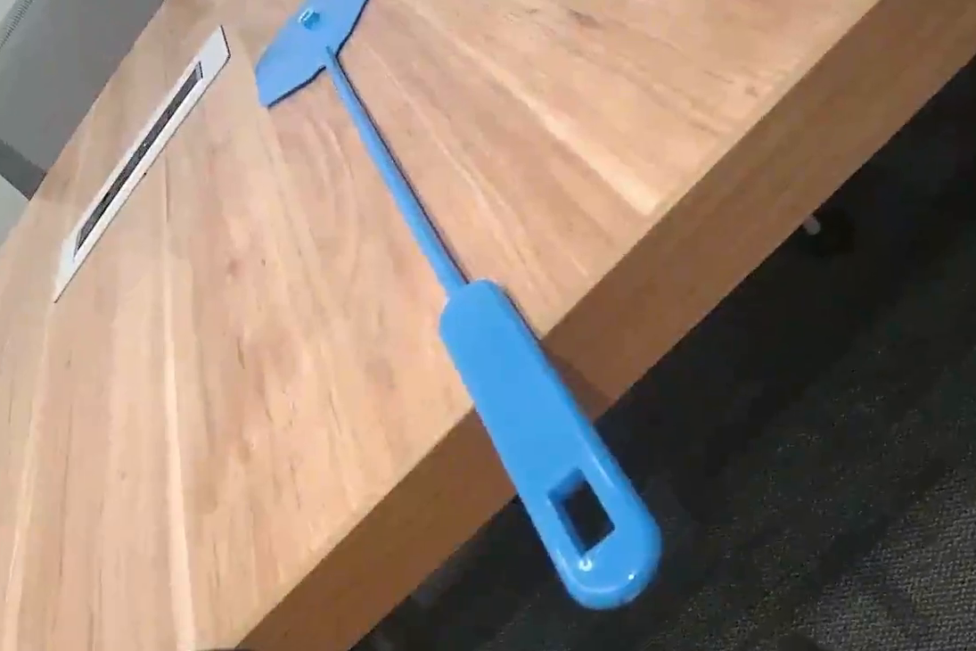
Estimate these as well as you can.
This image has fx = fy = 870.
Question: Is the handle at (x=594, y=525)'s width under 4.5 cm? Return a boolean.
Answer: True

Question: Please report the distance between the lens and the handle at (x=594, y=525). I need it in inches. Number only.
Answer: 7.0

